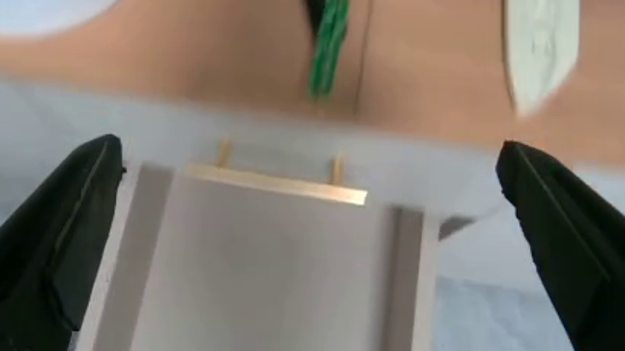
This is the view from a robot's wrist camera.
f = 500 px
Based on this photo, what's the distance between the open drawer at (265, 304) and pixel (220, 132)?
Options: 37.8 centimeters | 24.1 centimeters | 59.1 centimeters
37.8 centimeters
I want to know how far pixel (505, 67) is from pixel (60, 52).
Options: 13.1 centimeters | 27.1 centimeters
27.1 centimeters
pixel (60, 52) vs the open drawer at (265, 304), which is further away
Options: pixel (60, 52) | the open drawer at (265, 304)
the open drawer at (265, 304)
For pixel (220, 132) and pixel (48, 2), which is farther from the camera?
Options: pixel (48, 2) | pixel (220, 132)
pixel (220, 132)
